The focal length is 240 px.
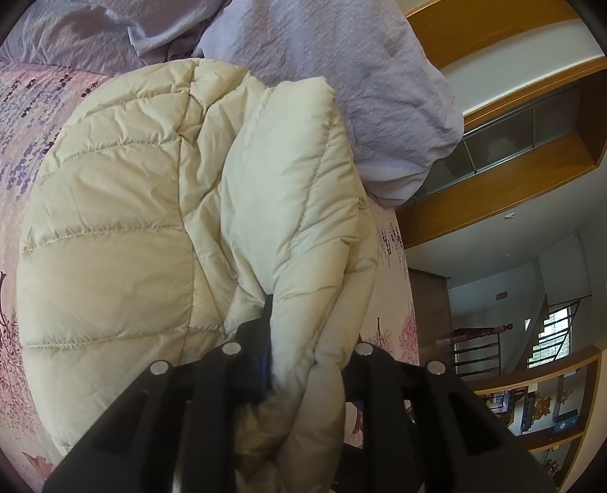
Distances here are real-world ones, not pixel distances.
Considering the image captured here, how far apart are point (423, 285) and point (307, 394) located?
318.6cm

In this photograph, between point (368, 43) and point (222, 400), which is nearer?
point (222, 400)

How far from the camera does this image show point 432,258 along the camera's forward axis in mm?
1984

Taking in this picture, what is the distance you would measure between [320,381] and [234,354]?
0.097 ft

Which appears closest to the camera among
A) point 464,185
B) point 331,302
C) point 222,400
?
point 222,400

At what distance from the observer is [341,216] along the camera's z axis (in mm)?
91

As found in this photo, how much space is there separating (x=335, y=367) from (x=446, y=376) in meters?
0.038

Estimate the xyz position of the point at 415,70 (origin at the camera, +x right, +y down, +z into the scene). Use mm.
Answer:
(181, -281, 277)

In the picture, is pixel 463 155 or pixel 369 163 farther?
pixel 463 155

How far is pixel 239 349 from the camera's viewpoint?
2.89 inches

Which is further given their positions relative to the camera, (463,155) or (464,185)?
(464,185)

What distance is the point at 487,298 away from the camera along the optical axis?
3346 millimetres

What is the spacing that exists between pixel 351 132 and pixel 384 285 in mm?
320

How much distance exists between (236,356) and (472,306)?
4.794m

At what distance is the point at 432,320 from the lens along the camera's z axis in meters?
2.773

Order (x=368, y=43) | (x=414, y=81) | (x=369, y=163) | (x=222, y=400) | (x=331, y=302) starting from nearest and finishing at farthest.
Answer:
(x=222, y=400)
(x=331, y=302)
(x=368, y=43)
(x=414, y=81)
(x=369, y=163)

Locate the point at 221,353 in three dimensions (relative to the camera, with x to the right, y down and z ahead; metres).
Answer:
(-0.027, 0.036, 0.071)

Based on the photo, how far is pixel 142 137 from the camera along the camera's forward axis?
0.123 meters

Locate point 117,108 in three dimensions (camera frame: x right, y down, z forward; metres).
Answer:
(-0.136, -0.102, 0.114)

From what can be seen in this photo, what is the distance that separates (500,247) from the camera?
1821mm

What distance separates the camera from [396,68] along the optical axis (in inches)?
10.63

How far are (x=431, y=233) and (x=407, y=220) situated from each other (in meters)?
0.209

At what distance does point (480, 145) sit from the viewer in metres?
0.997
